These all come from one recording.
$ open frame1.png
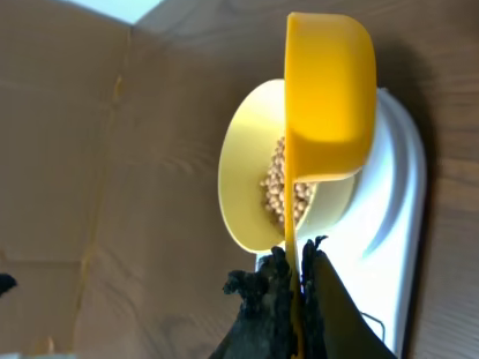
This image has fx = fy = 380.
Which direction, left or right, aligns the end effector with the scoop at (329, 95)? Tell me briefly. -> Looks like right.
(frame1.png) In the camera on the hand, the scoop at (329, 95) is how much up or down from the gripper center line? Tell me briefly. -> Move 4.0 centimeters up.
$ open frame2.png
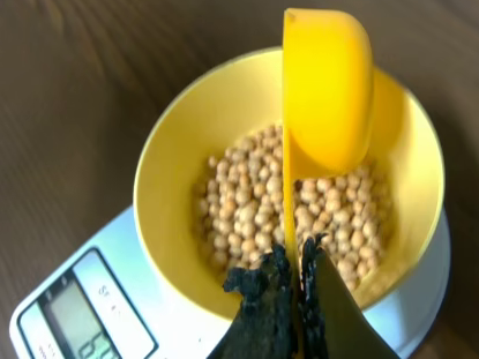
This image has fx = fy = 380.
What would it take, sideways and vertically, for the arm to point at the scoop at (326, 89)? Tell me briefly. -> Approximately 1.2 centimeters to the right and 4.1 centimeters up.
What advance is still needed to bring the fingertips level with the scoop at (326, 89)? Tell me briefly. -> The scoop at (326, 89): 3.6 centimeters.
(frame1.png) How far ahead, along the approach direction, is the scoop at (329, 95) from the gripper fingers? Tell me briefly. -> About 3.6 centimeters along the axis.
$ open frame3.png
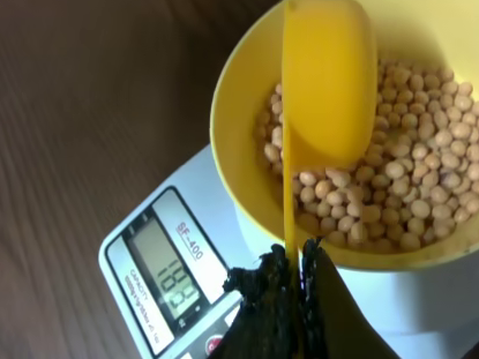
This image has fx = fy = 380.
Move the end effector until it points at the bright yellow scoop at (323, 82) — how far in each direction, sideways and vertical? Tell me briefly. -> Move the gripper 1.1 centimeters to the right and 4.3 centimeters up.
